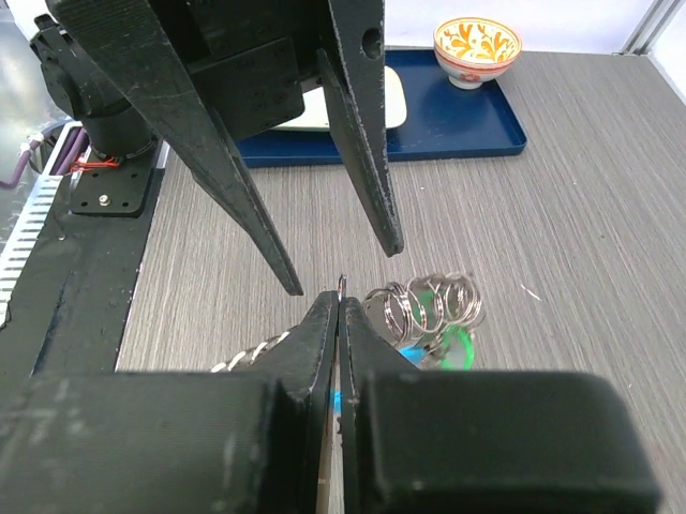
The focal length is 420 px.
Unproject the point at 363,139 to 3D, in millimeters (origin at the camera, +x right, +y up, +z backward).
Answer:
(7, 41, -148)

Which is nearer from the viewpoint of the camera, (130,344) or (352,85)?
(352,85)

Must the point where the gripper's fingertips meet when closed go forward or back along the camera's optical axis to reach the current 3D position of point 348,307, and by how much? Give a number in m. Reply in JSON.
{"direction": "back", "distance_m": 0.022}

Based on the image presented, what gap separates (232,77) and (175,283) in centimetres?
27.3

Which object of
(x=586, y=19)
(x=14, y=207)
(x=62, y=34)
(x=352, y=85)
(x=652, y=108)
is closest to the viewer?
(x=352, y=85)

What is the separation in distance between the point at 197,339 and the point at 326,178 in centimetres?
22.1

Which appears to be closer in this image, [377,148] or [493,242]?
[377,148]

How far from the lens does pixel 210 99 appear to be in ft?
0.516

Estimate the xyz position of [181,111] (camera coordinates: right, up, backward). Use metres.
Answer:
(-0.050, 0.044, -0.127)

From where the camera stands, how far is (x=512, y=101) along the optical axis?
1.875 ft

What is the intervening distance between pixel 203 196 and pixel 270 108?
0.291 meters

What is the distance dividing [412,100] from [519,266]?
0.268 meters

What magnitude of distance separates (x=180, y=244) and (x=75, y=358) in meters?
0.132

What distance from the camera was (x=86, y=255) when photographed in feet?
1.291

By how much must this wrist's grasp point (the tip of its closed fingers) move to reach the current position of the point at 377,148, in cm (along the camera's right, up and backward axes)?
(1.5, 5.7, -0.2)

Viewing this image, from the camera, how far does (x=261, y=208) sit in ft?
0.492

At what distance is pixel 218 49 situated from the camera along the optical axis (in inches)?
5.59

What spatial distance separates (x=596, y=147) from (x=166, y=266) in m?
0.530

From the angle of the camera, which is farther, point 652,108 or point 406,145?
point 652,108

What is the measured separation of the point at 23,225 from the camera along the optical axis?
16.11 inches

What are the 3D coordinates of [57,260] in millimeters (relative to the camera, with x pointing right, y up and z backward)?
(-269, -4, -389)

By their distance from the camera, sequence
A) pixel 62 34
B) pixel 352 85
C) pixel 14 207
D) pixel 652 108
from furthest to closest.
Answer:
1. pixel 652 108
2. pixel 14 207
3. pixel 62 34
4. pixel 352 85

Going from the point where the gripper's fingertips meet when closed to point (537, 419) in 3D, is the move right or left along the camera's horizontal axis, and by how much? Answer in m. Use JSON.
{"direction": "right", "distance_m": 0.018}

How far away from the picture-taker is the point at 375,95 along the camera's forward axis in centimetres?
14.3

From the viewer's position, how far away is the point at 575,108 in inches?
22.60

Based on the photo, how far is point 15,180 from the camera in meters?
0.424

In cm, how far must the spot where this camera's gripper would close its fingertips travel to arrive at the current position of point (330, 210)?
30.2
